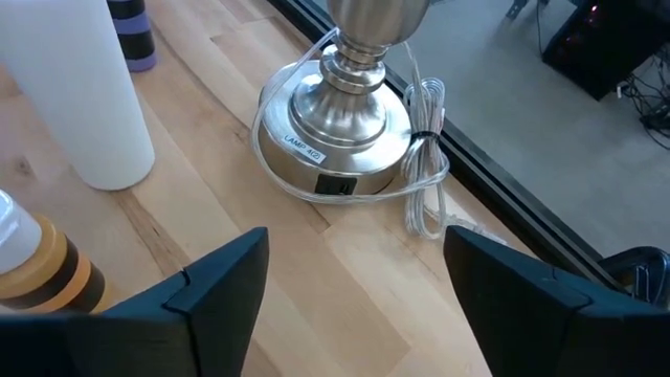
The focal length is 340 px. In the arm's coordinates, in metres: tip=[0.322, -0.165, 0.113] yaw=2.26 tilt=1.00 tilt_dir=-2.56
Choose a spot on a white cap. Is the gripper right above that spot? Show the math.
White cap: at (19, 226)
Where the gripper would land: (315, 334)
Gap right in the picture ~ -0.118 m
Gap up in the picture ~ 0.008 m
Picture right, in the arm's axes = (cos(yaw), sin(yaw)) = (cos(2.26), sin(2.26)) = (-0.636, 0.772)
Picture up, in the arm's axes = (-sin(yaw), cos(yaw)) = (-0.772, -0.636)
Move = gap right * picture right + gap up * picture up = -0.118 * (-0.636, 0.772) + 0.008 * (-0.772, -0.636) = (0.069, -0.096) m
Goal = tip + move = (0.322, -0.165) + (0.069, -0.096) = (0.391, -0.261) m
Length of the move = sqrt(0.069**2 + (-0.096)**2) = 0.118 m
Lined up (within 0.02 m)? 0.118 >= 0.02, so no
